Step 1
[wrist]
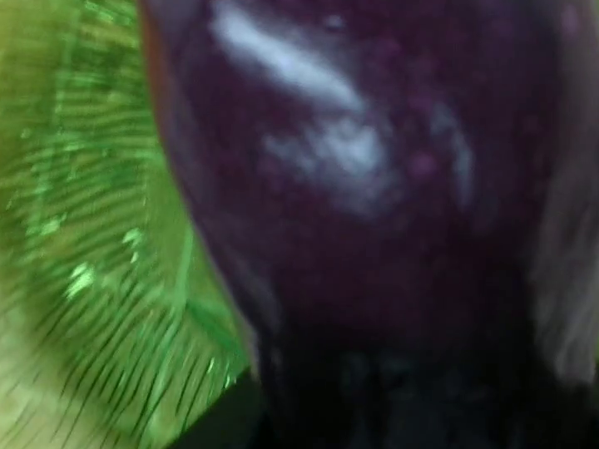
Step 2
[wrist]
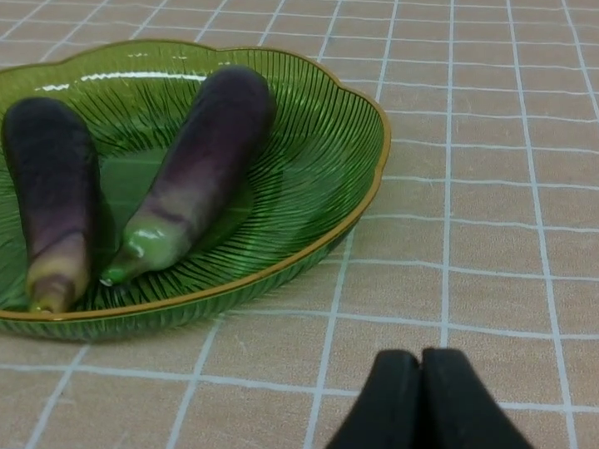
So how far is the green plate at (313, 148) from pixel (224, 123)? 6cm
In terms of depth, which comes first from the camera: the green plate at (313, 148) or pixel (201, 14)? the green plate at (313, 148)
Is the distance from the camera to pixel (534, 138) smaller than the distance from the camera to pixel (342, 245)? no
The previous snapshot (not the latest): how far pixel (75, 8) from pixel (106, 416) 12cm
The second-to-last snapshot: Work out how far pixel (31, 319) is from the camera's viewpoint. 24cm
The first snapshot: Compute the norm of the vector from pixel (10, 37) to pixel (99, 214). 6cm
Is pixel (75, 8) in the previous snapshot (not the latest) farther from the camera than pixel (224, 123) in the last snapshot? no
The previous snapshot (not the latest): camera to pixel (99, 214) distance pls 24cm
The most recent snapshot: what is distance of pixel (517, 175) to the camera 41cm
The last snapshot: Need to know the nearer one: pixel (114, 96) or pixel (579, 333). pixel (579, 333)
